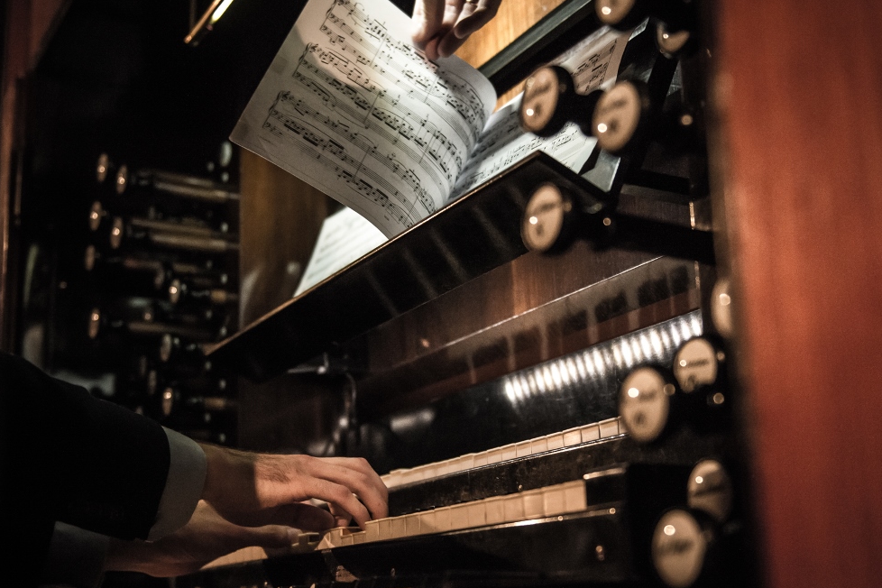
Along the camera's viewing axis, the spot at <565, 369> is 4.4 feet out.
The camera sees the white shirt cuff located at <180, 485> at a depth of 4.1 feet.
From the white shirt cuff located at <180, 485> to the spot at <211, 303> it is 2.1 feet.
Looking through the camera, the spot at <211, 303> is about 6.1 feet away.
Along the camera's viewing axis, the spot at <780, 415> is 3.1 feet out.
The depth of the spot at <546, 503> is 3.5 feet.
